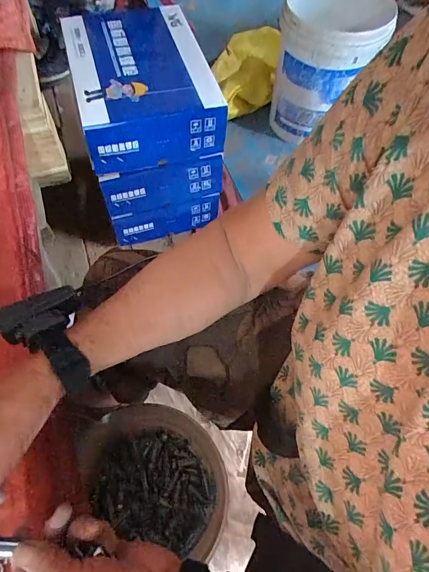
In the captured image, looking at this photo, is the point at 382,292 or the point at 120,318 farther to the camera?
the point at 120,318

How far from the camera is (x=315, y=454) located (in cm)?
32.2

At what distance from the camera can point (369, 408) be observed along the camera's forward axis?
0.28 metres

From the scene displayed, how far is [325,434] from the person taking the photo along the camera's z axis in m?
0.31

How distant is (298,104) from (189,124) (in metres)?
0.55

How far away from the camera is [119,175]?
0.80m

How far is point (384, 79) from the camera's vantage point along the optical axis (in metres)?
0.23

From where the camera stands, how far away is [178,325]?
0.37 m

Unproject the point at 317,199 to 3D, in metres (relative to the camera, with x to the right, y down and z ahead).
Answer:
(0.081, -0.068, 0.293)

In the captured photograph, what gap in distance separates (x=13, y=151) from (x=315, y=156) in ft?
1.48

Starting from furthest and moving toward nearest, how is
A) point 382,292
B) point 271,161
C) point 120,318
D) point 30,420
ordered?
point 271,161
point 120,318
point 30,420
point 382,292

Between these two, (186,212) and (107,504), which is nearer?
(107,504)

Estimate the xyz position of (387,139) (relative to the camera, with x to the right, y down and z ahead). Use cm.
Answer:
(10.8, -9.2, 23.5)

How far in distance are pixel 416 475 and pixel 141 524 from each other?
1.858 feet

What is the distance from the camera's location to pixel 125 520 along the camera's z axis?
2.089 ft

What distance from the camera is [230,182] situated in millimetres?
1062

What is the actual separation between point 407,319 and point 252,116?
120.2 centimetres

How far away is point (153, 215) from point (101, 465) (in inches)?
23.07

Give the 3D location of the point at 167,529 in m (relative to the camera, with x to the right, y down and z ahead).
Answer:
(-0.083, 0.427, 0.641)

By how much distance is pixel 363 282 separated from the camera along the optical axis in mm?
255

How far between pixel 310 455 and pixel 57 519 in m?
0.21

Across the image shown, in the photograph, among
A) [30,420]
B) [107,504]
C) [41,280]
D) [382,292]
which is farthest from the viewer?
[107,504]

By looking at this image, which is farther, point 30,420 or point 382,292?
point 30,420
